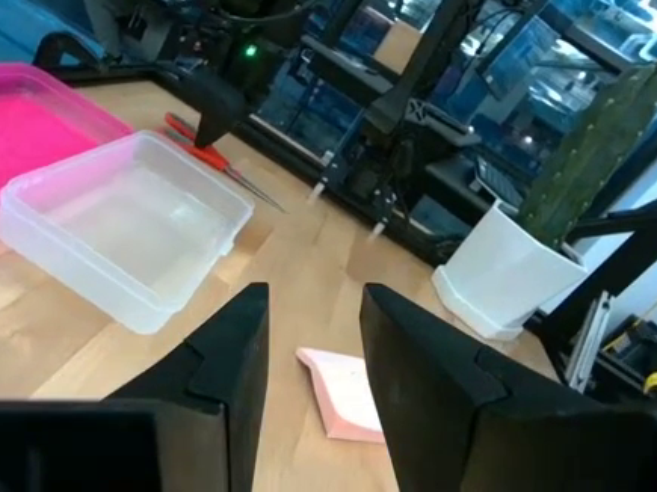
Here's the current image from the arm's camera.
left-right and up-down from the gripper's centerline to the pink eraser @ column 337, row 370 (centimeters; count left and up as positive):
(-4.1, -18.0)
approach-axis distance from the gripper tips to the pink eraser @ column 337, row 370 (centimeters):
22.2
